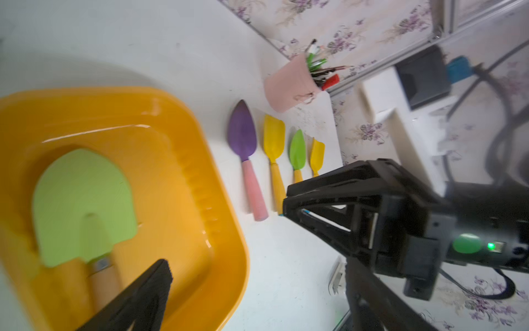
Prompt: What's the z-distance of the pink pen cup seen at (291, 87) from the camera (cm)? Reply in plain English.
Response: The camera sees the pink pen cup seen at (291, 87) at a depth of 41.4 cm.

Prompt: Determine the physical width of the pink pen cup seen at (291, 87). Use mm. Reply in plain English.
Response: To fit around the pink pen cup seen at (291, 87), the fingers should spread 115 mm.

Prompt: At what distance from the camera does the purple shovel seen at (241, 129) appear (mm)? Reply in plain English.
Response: The purple shovel seen at (241, 129) appears at a camera distance of 358 mm.

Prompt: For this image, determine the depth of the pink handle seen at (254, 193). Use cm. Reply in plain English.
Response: From where the picture was taken, the pink handle seen at (254, 193) is about 32.5 cm away.

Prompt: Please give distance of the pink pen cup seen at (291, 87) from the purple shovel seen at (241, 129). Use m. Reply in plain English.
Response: The distance separating the pink pen cup seen at (291, 87) and the purple shovel seen at (241, 129) is roughly 0.153 m.

